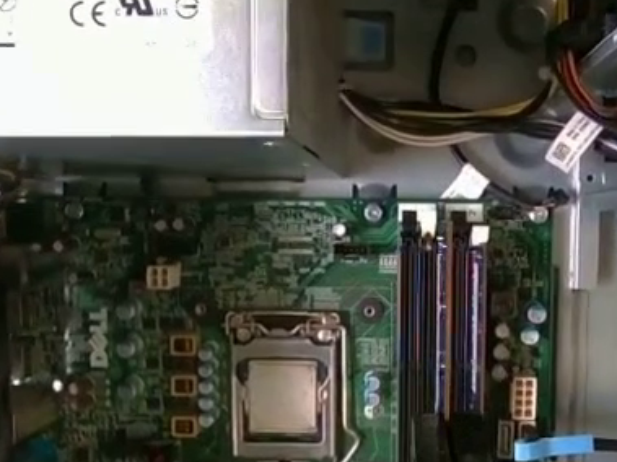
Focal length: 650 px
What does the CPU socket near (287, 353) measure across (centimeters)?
4.9 cm
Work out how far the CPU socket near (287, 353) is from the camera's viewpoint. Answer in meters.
0.284 m
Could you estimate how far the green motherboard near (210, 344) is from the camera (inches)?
11.2 in
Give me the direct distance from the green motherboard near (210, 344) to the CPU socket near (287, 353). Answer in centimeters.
3.4 cm
